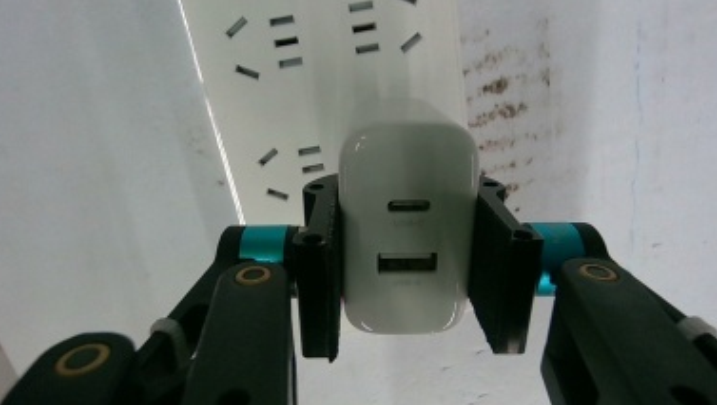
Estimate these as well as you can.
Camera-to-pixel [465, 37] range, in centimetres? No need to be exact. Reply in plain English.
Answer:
Its depth is about 16 centimetres.
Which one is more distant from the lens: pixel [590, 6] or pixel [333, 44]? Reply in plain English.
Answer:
Looks like pixel [590, 6].
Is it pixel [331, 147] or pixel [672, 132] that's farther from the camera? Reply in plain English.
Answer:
Farther: pixel [672, 132]
